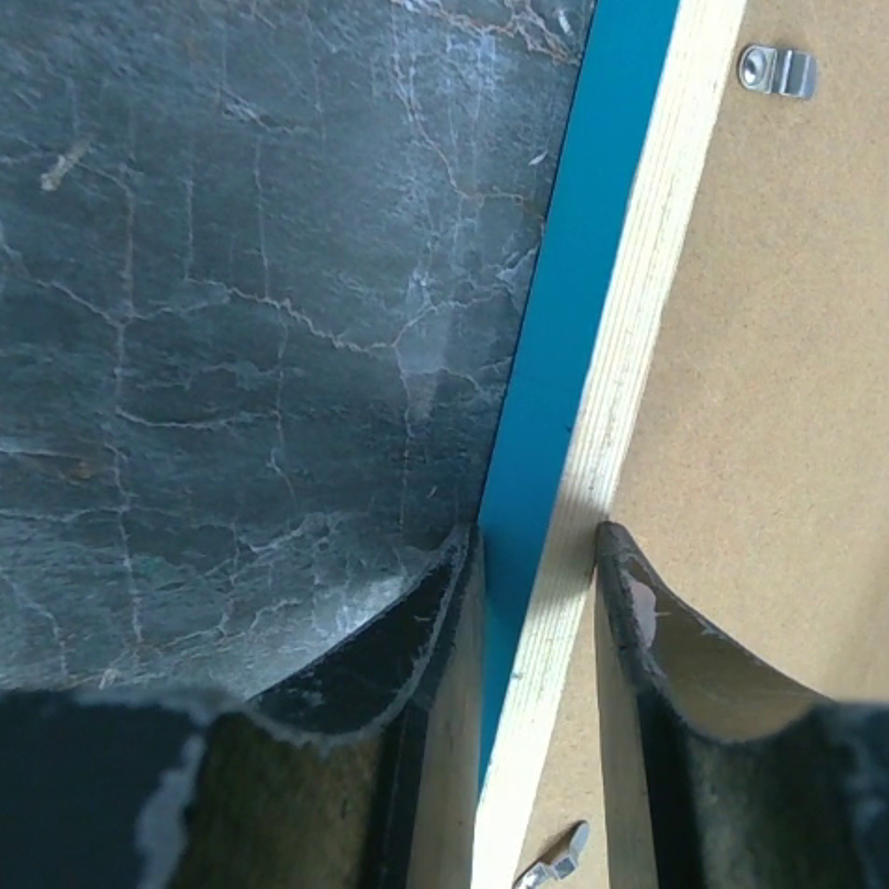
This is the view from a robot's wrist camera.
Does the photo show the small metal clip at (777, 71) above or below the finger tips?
Above
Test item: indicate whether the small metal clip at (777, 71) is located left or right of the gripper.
right
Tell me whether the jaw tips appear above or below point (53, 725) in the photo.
Above
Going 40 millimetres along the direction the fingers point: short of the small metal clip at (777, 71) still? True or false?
True
